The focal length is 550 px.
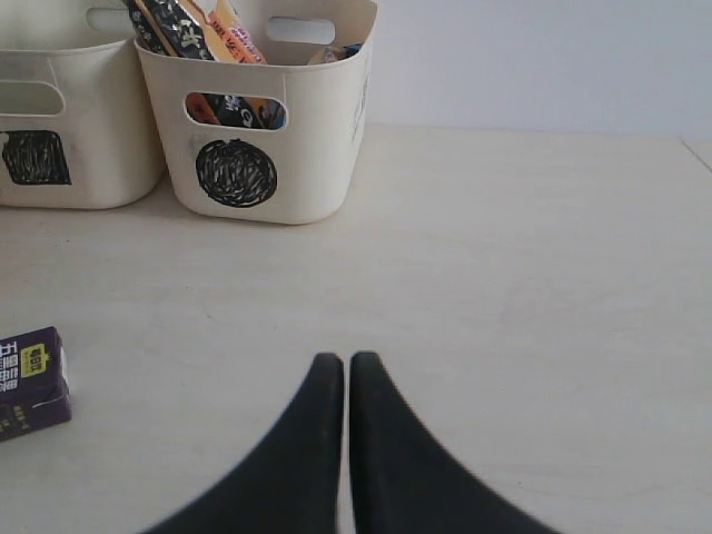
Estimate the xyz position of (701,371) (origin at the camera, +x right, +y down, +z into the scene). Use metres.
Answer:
(0.225, 0.083, 0.360)

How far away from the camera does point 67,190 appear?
1.556ft

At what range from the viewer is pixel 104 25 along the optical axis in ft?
2.023

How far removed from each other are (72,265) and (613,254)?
1.434 ft

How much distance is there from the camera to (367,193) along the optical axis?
1.757 ft

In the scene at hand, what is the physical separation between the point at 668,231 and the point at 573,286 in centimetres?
13.6

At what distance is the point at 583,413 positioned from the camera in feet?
1.082

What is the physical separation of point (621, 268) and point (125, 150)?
16.61 inches

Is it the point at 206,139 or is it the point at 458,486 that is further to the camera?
the point at 206,139

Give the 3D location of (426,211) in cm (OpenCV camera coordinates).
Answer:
(6.7, -2.9, 51.0)

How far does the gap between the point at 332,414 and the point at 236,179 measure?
0.384m

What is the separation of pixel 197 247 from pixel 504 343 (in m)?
0.253

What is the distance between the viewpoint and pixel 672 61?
597 millimetres

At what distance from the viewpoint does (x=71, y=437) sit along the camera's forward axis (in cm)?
30.6

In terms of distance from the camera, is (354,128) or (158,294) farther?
(354,128)

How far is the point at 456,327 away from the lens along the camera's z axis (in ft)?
1.265

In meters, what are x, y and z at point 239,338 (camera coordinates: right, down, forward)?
(-0.077, 0.064, 0.371)

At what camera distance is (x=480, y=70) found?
24.42 inches

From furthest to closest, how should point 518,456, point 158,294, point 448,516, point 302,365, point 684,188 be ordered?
1. point 684,188
2. point 158,294
3. point 302,365
4. point 518,456
5. point 448,516

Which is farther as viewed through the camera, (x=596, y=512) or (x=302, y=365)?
(x=302, y=365)

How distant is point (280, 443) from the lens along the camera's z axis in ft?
0.262

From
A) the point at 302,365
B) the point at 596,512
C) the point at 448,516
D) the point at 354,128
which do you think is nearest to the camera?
the point at 448,516

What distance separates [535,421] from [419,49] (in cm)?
43.2
